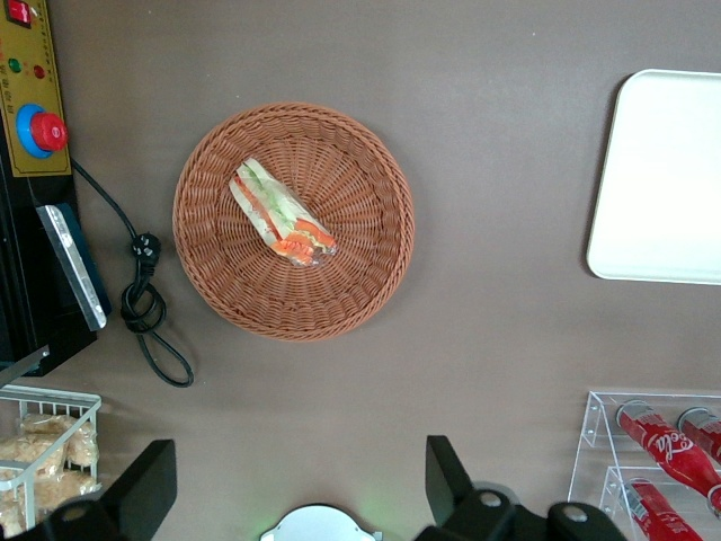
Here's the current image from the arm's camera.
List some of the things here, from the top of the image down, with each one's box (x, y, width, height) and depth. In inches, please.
1. white tray: [588, 70, 133, 214]; 22.9 in
2. brown wicker basket: [173, 103, 242, 239]; 22.0 in
3. plastic-wrapped bread: [230, 158, 107, 108]; 20.5 in
4. black power cord: [71, 159, 123, 229]; 21.6 in
5. white wire basket: [0, 385, 101, 145]; 25.4 in
6. clear acrylic rack: [568, 391, 153, 150]; 26.3 in
7. red soda bottle: [616, 400, 105, 117]; 22.0 in
8. plastic-wrapped bread: [20, 414, 79, 53]; 23.9 in
9. plastic-wrapped bread: [0, 434, 66, 44]; 22.7 in
10. plastic-wrapped bread: [35, 470, 65, 46]; 23.3 in
11. red soda bottle: [624, 479, 79, 62]; 22.1 in

